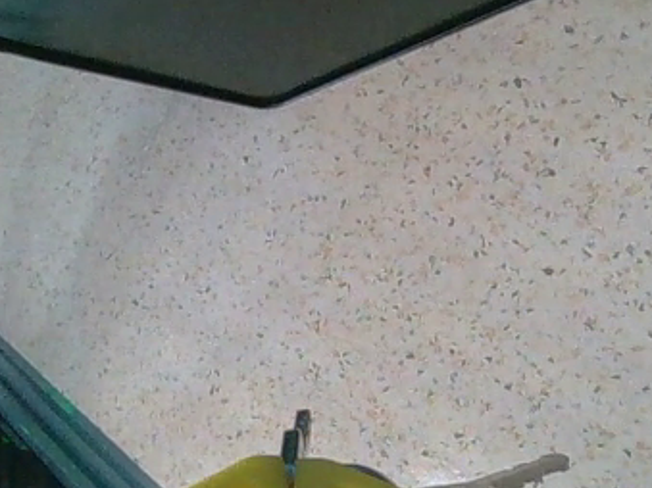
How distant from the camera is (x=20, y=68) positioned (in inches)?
23.09

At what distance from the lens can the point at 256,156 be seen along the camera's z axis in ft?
1.29

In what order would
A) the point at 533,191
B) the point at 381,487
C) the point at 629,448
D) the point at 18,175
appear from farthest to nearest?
the point at 18,175
the point at 533,191
the point at 629,448
the point at 381,487

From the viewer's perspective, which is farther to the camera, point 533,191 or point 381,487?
point 533,191

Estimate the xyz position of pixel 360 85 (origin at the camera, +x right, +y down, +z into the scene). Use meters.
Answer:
(0.016, -0.074, 0.350)

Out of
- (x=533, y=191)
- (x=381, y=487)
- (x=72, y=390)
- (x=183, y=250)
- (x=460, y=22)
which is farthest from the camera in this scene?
(x=72, y=390)

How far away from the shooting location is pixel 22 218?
0.56 metres

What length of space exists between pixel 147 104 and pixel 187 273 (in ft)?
0.38

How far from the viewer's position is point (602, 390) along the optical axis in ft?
0.88

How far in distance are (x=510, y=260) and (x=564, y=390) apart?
52 millimetres

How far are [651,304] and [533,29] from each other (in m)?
0.11

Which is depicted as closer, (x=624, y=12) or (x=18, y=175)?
(x=624, y=12)

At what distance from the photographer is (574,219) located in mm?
279

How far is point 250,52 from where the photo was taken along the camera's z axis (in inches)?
12.24

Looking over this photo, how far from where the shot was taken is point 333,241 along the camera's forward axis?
0.35 metres

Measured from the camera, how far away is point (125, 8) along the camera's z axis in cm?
25.4

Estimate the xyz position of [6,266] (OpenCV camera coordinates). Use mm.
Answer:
(-250, 17, 577)

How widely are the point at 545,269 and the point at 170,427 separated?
0.787ft

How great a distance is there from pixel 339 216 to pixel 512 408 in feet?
0.39

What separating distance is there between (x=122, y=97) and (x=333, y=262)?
216 mm

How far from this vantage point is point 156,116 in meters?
0.46

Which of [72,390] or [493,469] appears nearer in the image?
[493,469]

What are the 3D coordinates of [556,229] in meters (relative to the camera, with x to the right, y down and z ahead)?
(0.085, -0.006, 0.283)
